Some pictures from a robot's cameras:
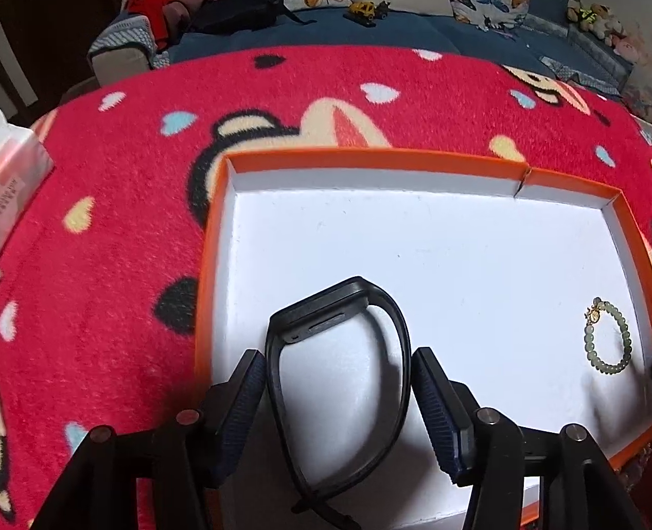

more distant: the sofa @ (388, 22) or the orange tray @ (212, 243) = the sofa
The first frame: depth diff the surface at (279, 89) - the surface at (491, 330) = 8.0 cm
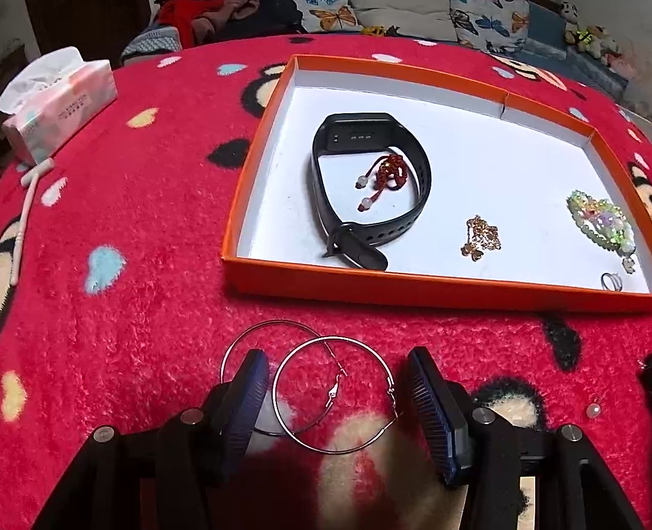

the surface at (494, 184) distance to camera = 18.5 cm
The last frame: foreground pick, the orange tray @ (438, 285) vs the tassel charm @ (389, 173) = the orange tray
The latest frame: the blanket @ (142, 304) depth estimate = 13.7 cm
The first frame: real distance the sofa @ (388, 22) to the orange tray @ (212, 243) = 133.2 cm
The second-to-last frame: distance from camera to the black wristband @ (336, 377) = 13.8 cm
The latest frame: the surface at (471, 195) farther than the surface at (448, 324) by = 4.2 cm
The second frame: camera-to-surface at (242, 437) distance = 8.3 cm
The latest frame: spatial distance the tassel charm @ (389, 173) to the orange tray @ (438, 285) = 7.9 cm
